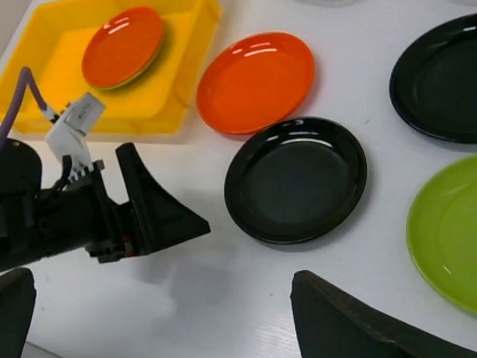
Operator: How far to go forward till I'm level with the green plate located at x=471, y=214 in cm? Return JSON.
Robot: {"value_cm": 17.6}
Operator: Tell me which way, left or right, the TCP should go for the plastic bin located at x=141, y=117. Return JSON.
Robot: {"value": "left"}
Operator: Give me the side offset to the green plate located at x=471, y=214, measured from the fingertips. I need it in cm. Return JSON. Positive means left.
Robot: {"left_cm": -26.1}
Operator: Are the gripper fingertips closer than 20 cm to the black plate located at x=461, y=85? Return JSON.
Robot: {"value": false}
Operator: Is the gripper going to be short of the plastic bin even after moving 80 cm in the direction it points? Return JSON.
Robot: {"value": false}
